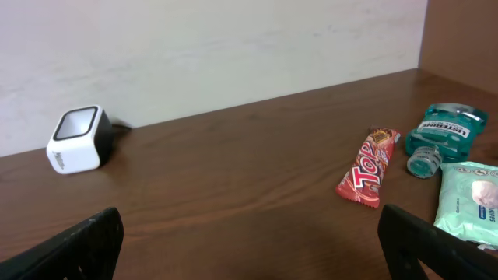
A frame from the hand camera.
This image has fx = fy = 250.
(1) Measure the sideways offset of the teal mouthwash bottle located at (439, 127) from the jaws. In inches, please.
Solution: Right: 10 inches.
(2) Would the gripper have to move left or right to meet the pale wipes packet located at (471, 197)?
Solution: Right.
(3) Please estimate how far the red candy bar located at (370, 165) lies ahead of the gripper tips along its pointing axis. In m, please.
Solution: 0.21 meters.
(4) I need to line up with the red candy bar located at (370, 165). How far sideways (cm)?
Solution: Right: 16 centimeters.
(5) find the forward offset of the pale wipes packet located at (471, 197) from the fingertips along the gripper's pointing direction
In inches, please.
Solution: 5 inches.
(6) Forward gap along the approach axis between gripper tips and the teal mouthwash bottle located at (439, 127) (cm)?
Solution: 24 centimeters.
